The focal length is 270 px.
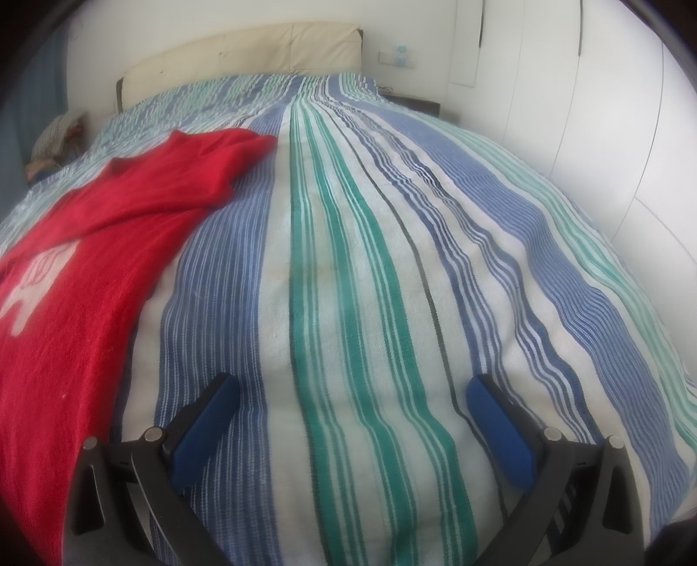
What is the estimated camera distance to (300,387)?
0.081 m

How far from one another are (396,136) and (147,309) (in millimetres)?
301

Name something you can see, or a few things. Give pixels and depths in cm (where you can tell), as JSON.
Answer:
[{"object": "red long-sleeved sweater", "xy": [87, 270]}, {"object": "striped bedspread", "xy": [349, 261], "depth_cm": 12.2}, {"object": "beige headboard", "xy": [244, 57]}]

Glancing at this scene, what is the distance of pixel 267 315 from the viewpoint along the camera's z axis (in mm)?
97

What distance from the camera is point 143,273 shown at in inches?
4.18

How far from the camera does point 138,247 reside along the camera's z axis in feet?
0.395

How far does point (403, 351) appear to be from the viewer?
0.092 m

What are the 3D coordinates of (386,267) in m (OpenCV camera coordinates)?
(0.016, -0.014, 0.121)

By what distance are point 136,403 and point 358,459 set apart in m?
0.079

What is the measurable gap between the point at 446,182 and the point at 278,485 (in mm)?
223

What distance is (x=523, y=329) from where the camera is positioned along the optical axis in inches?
3.91

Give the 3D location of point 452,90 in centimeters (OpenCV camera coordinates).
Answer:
(67.3, -139.3, 130.0)

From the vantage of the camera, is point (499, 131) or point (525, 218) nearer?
point (525, 218)

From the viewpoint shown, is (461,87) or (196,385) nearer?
(196,385)

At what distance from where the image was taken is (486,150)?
261mm

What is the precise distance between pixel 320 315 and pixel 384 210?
0.089 m

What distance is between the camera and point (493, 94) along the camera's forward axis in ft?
3.143
